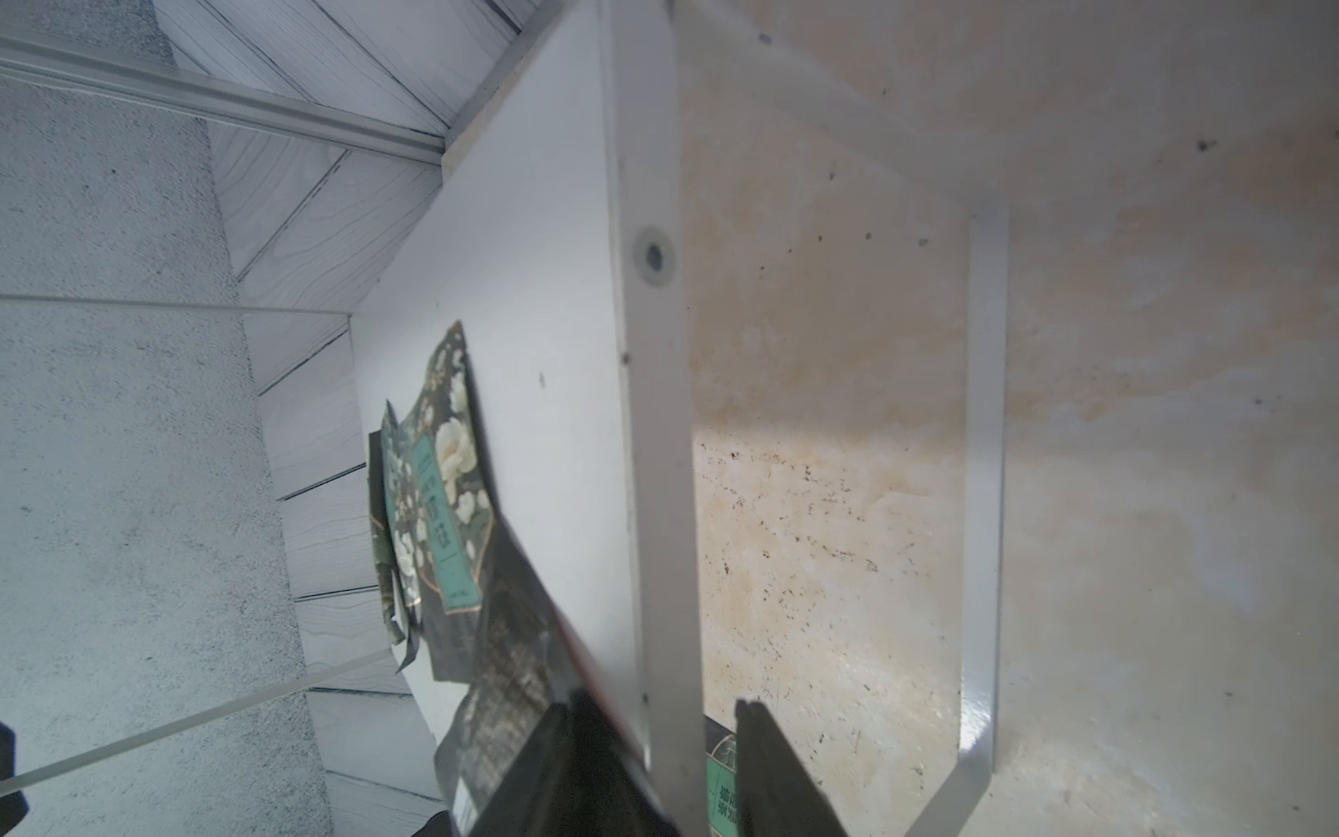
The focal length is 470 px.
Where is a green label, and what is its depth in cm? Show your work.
Pixel: (462, 597)
Opposite edges: (420, 438), (464, 608)
Apparent span = sqrt((464 - 420)^2 + (608 - 438)^2) = 176 px
Real span ≈ 5.4 cm
Depth = focal length * real span / apparent span = 470 * 5.4 / 176 = 14.4 cm
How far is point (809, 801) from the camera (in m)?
0.067
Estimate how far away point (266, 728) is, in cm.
61.6
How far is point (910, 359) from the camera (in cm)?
18.9
